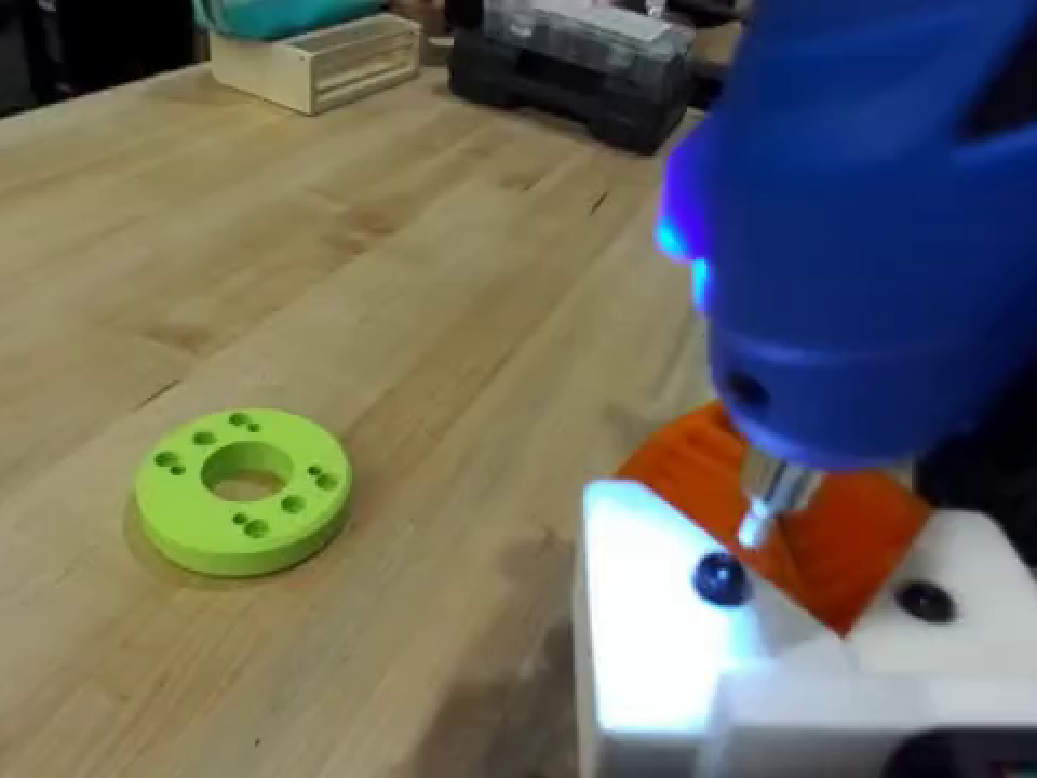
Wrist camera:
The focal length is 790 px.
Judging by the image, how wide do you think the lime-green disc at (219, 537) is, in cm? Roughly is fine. 9 centimetres.
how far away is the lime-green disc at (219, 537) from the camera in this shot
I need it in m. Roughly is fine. 0.31 metres.
